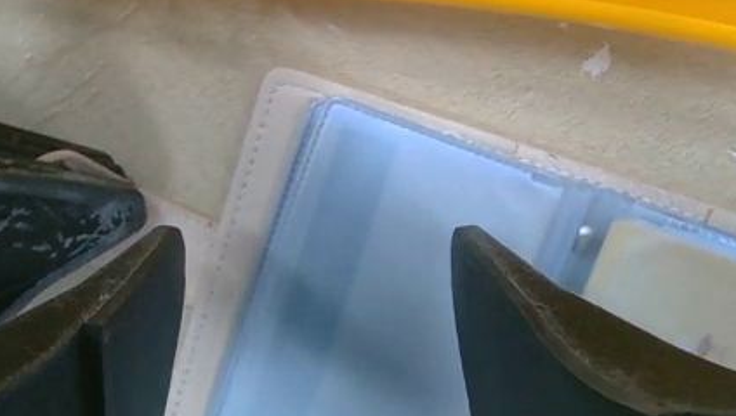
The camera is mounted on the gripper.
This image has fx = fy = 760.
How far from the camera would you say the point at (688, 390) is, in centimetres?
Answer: approx. 7.3 centimetres
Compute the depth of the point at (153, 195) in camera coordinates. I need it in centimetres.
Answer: approx. 18.6 centimetres
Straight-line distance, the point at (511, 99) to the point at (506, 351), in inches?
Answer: approx. 3.1 inches
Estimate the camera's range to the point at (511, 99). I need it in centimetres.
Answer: approx. 16.9 centimetres
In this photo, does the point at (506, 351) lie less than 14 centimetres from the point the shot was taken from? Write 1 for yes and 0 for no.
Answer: 1
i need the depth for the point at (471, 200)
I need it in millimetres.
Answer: approx. 174 millimetres
